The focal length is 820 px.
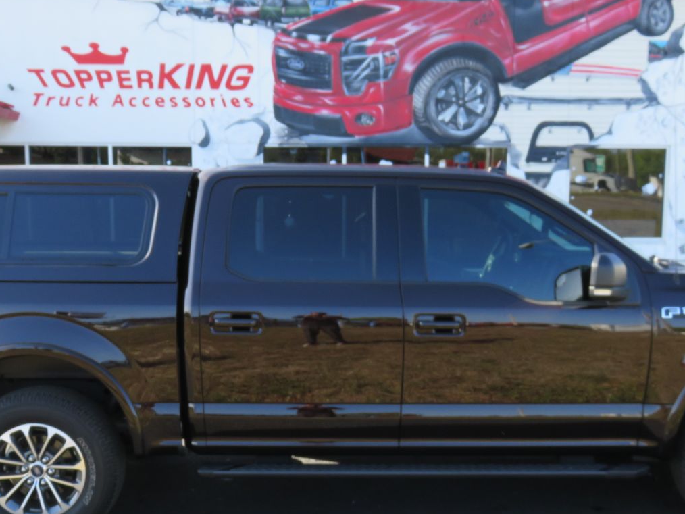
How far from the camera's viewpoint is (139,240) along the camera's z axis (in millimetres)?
4307

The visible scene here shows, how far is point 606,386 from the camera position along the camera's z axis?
4220mm

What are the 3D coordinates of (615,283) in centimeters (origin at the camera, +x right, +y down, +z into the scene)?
(134, 13, 403)

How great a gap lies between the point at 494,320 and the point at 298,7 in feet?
29.8

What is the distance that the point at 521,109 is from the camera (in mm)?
12509

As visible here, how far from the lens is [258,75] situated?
12.2 metres

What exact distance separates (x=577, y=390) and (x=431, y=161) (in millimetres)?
8693

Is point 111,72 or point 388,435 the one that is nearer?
point 388,435

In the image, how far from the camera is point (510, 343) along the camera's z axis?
4.17 metres

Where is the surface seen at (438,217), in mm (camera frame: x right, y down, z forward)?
(507, -209, 4382)

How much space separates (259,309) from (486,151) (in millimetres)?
9076

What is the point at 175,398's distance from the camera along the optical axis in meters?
4.17

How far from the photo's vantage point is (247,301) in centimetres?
415

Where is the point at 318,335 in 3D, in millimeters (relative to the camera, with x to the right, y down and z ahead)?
(-122, 399, 4146)

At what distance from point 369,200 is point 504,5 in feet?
29.6

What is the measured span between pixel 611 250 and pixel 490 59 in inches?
342

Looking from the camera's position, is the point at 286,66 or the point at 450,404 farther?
the point at 286,66

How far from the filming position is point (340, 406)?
420 centimetres

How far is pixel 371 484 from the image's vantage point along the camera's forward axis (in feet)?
17.0

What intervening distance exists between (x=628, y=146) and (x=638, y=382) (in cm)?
915

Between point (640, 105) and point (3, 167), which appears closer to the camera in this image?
point (3, 167)
